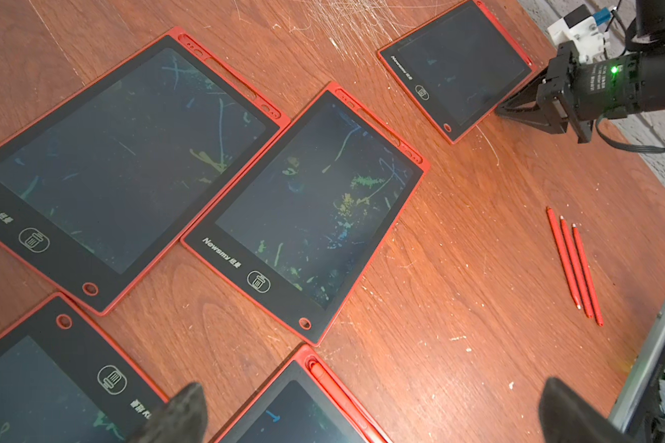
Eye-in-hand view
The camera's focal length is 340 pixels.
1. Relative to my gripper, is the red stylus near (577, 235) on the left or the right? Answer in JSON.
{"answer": "right"}
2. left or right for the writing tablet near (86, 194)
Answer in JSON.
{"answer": "left"}
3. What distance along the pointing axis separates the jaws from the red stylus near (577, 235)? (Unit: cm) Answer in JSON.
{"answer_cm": 29.9}
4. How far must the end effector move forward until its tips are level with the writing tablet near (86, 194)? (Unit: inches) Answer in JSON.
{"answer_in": 7.1}
